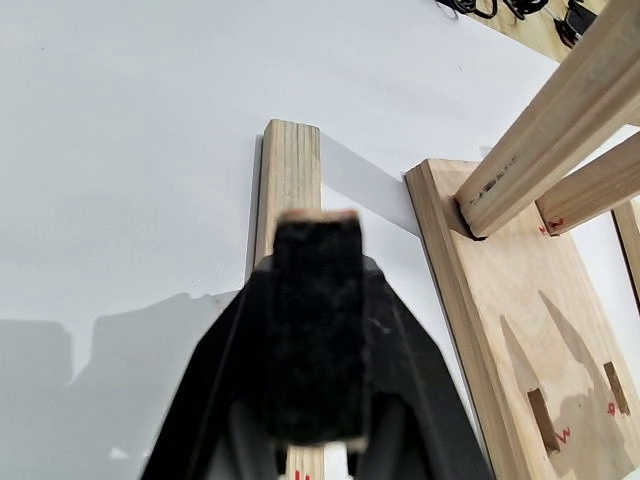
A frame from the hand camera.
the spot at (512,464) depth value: 0.180 m
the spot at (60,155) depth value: 0.162 m
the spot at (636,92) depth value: 0.124 m
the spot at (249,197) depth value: 0.193 m
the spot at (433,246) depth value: 0.224 m
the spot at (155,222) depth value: 0.168 m
